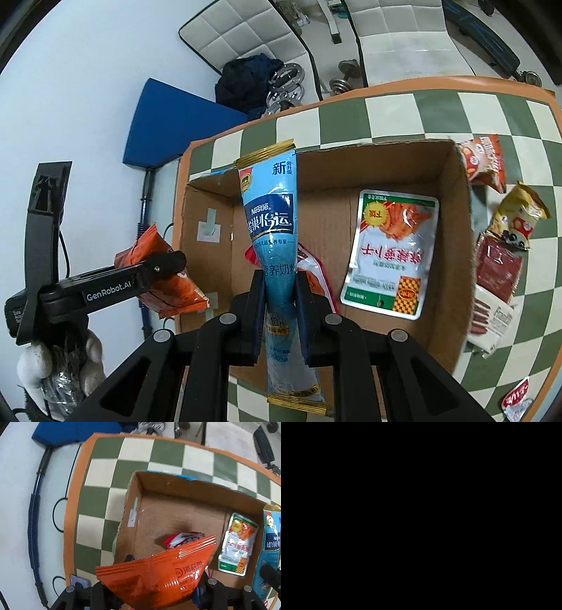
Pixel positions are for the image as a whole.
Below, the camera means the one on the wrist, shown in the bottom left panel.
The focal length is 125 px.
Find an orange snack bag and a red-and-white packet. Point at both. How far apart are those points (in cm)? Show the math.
Orange snack bag: pixel (157, 580), depth ~ 7.6 cm
Red-and-white packet: pixel (183, 538), depth ~ 23.4 cm
Offset across the image ~ 5.0 cm
Depth offset = 23.4 - 7.6 = 15.8 cm
Distance = sqrt(offset across the image**2 + depth offset**2) = sqrt(5.0**2 + 15.8**2) = 16.6 cm
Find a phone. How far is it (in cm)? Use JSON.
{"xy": [74, 579], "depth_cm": 26.8}
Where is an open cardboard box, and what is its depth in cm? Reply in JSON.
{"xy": [177, 516], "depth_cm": 26.2}
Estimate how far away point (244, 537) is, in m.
0.256
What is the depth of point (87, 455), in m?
0.259
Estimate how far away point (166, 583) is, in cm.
7.6
